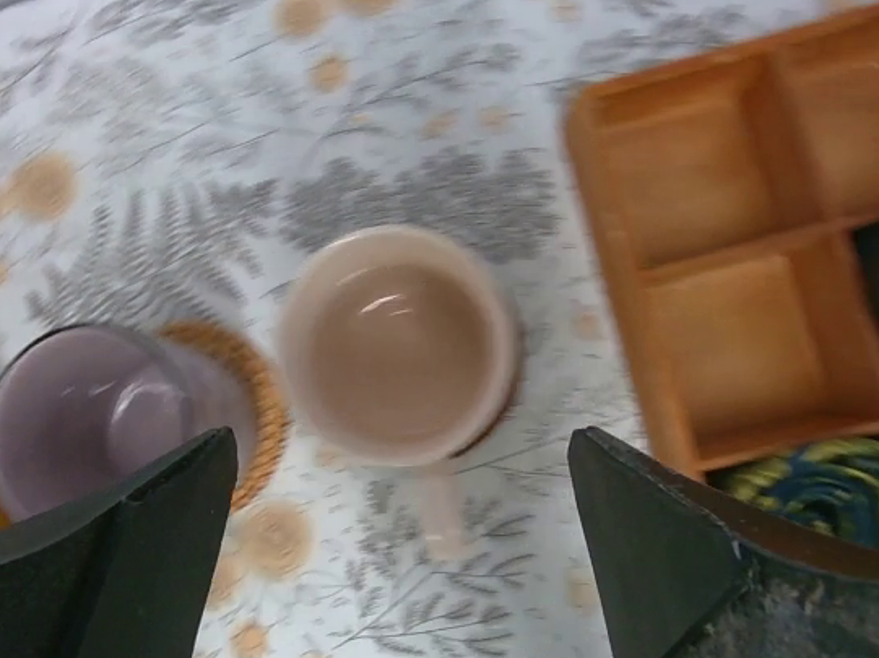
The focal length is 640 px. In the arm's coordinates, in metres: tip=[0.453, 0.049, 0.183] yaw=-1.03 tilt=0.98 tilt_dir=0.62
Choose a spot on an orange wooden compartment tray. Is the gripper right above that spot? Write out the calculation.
Orange wooden compartment tray: at (733, 163)
Where the gripper would land: (431, 438)
Gap right in the picture ≈ 0.143 m
Gap up in the picture ≈ 0.133 m
Picture right, in the arm's axes = (cos(yaw), sin(yaw)) = (cos(-1.03), sin(-1.03)) = (0.515, -0.857)
Picture up, in the arm's axes = (-sin(yaw), cos(yaw)) = (0.857, 0.515)
Move = gap right × picture right + gap up × picture up = 0.143 × (0.515, -0.857) + 0.133 × (0.857, 0.515) = (0.188, -0.054) m
Goal = tip + move = (0.453, 0.049) + (0.188, -0.054) = (0.641, -0.005) m
Distance to move = √(0.188² + (-0.054)²) = 0.196 m
Lined up (within 0.02 m)? 0.196 ≥ 0.02, so no
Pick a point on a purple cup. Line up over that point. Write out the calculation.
Purple cup: at (95, 402)
Where the gripper would land: (431, 438)
Gap right in the picture ≈ -0.168 m
Gap up in the picture ≈ 0.016 m
Picture right, in the arm's axes = (cos(yaw), sin(yaw)) = (cos(-1.03), sin(-1.03)) = (0.515, -0.857)
Picture up, in the arm's axes = (-sin(yaw), cos(yaw)) = (0.857, 0.515)
Move = gap right × picture right + gap up × picture up = -0.168 × (0.515, -0.857) + 0.016 × (0.857, 0.515) = (-0.073, 0.152) m
Goal = tip + move = (0.453, 0.049) + (-0.073, 0.152) = (0.380, 0.201) m
Distance to move = √((-0.073)² + 0.152²) = 0.169 m
Already lined up (within 0.02 m)? 0.169 ≥ 0.02, so no
